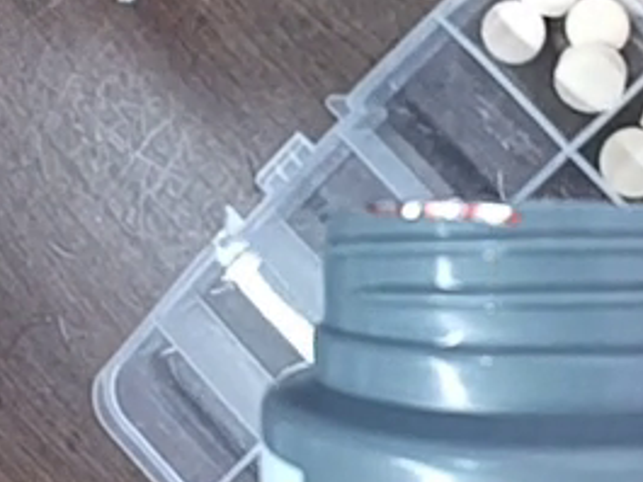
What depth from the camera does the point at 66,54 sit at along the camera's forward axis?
17.6 cm

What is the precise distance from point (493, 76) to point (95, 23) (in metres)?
0.087

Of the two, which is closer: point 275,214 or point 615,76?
point 615,76

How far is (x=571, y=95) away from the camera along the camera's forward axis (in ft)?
0.453

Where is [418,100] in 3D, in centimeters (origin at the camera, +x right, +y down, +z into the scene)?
(1.8, -2.6, 15.0)

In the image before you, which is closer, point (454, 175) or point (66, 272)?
point (454, 175)

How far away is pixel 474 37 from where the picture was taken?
14.5 cm

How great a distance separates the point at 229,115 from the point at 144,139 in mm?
21

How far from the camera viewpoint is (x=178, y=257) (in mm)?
171

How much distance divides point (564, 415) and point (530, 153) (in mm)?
96

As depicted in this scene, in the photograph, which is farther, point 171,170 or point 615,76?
point 171,170

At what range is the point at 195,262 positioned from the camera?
0.555 ft

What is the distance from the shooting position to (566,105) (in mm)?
140

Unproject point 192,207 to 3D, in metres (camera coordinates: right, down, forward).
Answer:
(-0.026, -0.007, 0.169)

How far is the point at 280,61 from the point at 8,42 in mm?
70

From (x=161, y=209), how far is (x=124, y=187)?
1.0 centimetres

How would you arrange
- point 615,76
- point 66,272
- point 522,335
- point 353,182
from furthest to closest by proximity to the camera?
point 66,272, point 353,182, point 615,76, point 522,335

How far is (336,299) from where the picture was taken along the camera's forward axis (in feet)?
0.223

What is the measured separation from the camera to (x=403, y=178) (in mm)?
152

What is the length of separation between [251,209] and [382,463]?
112mm

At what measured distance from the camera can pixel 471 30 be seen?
0.475ft

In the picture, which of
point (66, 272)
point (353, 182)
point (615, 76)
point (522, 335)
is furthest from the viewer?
point (66, 272)

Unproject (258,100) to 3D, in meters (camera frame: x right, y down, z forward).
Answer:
(-0.013, -0.027, 0.161)
